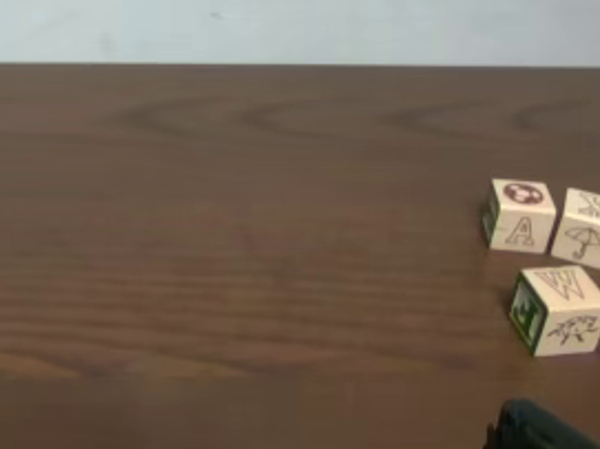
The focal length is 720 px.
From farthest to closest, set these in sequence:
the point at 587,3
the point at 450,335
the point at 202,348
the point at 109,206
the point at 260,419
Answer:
the point at 587,3, the point at 109,206, the point at 450,335, the point at 202,348, the point at 260,419

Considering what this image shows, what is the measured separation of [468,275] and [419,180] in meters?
0.09

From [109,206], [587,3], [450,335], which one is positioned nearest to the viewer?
[450,335]

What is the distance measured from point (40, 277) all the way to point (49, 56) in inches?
10.92

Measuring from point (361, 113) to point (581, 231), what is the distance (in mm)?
195

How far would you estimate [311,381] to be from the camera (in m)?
0.32

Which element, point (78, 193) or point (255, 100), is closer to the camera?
point (78, 193)

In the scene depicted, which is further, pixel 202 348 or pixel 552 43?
pixel 552 43

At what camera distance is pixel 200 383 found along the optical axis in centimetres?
31.4

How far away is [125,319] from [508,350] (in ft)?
0.59

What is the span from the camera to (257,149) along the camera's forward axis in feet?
1.58

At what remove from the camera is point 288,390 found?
31.6cm

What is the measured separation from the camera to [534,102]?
1.868 feet

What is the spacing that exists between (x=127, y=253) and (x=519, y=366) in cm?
20.1

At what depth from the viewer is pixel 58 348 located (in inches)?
12.67

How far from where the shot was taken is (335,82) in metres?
0.58

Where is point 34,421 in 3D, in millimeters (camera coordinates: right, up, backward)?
(-109, -81, -289)

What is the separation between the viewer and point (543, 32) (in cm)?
61.0

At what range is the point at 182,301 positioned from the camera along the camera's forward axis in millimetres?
355

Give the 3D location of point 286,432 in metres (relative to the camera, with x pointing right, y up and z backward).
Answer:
(-0.006, -0.084, -0.297)

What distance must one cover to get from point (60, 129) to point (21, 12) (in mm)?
131

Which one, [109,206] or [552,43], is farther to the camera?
[552,43]

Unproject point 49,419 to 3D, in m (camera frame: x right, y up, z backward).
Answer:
(-0.103, -0.080, -0.290)
